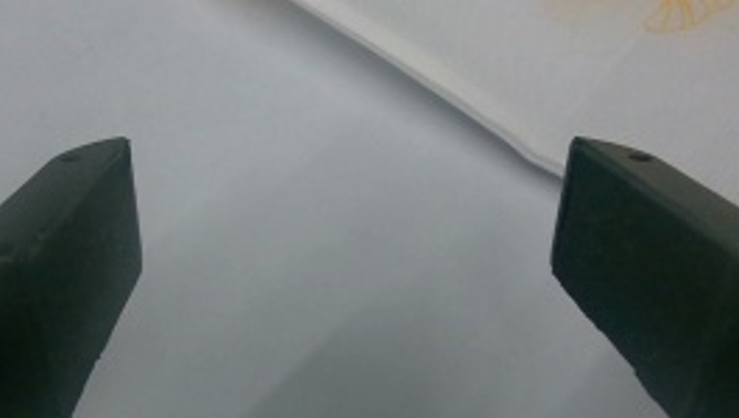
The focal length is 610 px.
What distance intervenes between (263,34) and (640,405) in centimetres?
14.6

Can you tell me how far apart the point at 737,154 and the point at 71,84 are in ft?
0.625

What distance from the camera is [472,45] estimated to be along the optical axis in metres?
0.180

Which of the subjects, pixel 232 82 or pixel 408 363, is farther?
pixel 232 82

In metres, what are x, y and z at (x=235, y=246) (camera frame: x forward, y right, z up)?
(0.152, -0.034, -0.010)

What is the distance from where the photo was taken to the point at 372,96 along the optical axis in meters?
0.177

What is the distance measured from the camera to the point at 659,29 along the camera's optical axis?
18.1cm

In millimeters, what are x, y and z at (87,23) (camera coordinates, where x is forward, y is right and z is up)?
(202, -99, 65)

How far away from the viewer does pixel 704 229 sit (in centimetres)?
8.1

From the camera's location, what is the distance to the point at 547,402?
12.9cm

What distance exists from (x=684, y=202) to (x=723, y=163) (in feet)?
0.277

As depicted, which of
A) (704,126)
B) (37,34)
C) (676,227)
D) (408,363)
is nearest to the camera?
(676,227)

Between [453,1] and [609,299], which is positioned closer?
[609,299]

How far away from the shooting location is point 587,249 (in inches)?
4.04

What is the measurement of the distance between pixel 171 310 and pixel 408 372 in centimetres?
5.8

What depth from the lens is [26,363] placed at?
2.83 inches

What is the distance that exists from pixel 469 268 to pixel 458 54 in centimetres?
6.8

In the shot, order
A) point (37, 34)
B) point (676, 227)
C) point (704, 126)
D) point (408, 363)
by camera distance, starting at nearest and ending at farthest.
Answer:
point (676, 227), point (408, 363), point (704, 126), point (37, 34)

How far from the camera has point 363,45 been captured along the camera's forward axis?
18.8cm

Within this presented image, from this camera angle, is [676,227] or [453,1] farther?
[453,1]

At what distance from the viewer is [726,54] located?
0.175 meters

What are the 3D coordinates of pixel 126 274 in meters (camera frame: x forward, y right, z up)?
(0.096, -0.040, -0.011)

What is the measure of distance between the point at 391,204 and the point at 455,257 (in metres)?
0.021
